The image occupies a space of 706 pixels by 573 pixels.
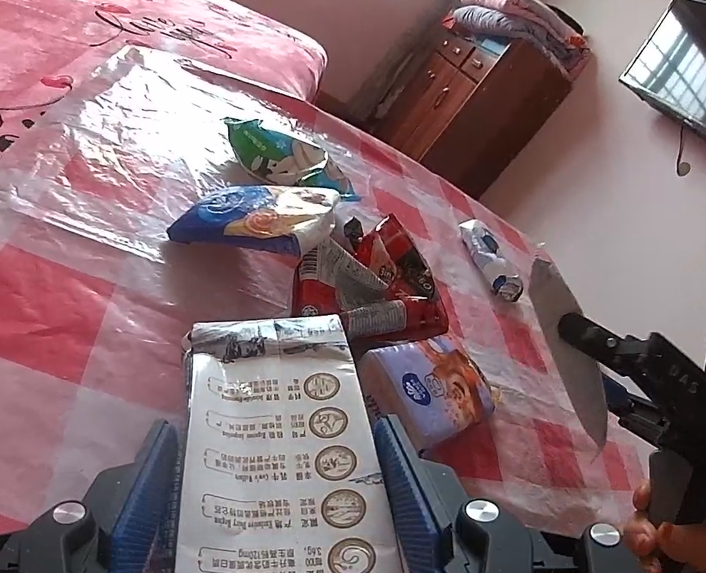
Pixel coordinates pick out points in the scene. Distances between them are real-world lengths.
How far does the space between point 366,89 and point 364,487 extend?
263.3 centimetres

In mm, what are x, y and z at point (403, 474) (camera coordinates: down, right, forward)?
(42, 13, 92)

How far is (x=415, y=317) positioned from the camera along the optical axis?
233mm

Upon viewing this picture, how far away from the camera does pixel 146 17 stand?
731 millimetres

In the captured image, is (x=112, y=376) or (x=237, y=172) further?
(x=237, y=172)

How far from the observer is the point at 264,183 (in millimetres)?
292

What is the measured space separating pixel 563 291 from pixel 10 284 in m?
0.290

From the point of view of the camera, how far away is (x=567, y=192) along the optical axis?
128.0 centimetres

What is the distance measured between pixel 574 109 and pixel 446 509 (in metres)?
1.687

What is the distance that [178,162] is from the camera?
10.21 inches

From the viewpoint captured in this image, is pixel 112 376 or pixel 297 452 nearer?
pixel 297 452

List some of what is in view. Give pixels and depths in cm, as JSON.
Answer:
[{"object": "carton", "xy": [282, 479], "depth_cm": 9.9}, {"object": "bedspread", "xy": [11, 16], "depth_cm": 48.4}]

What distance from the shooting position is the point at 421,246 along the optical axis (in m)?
0.370

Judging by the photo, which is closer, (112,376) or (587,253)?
(112,376)

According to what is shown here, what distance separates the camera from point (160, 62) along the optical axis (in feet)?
1.187

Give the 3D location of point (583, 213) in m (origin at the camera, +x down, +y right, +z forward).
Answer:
(-0.226, 0.704, 1.182)

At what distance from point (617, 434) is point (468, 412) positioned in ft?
0.962

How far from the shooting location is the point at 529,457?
26.1 cm
